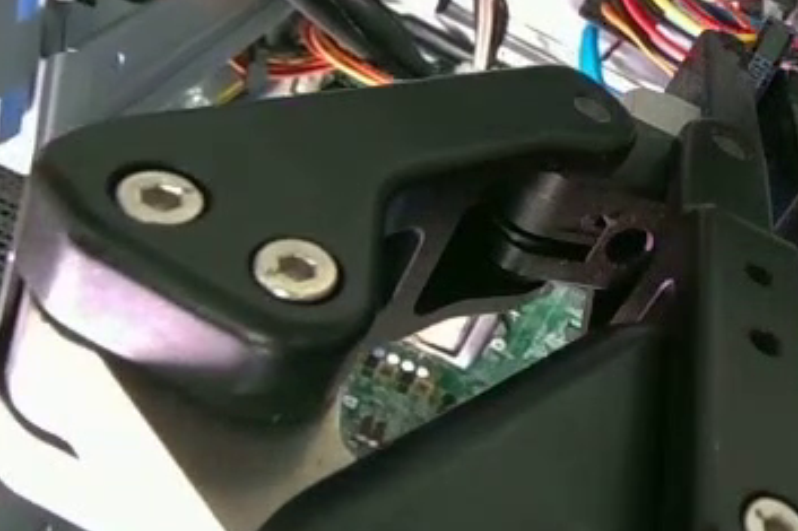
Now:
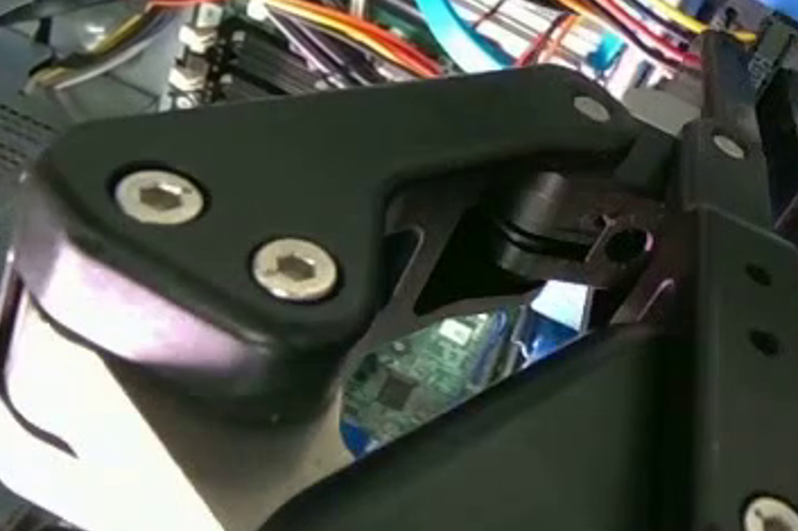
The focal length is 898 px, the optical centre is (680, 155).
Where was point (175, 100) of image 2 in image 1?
hidden
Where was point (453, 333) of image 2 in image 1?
hidden
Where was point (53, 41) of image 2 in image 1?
hidden
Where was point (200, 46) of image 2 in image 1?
hidden
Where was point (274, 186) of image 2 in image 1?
on the gripper
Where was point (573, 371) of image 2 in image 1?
on the gripper
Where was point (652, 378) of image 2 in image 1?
on the gripper
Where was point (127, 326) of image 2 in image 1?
on the gripper
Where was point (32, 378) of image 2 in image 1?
on the gripper
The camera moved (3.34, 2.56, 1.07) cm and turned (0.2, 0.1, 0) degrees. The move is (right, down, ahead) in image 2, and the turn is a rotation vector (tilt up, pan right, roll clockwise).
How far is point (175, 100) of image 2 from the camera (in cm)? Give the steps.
Match in image 1: hidden, so can't triangulate
Depth: about 36.2 cm
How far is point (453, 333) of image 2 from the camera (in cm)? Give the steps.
Match in image 1: hidden, so can't triangulate
Depth: about 41.2 cm
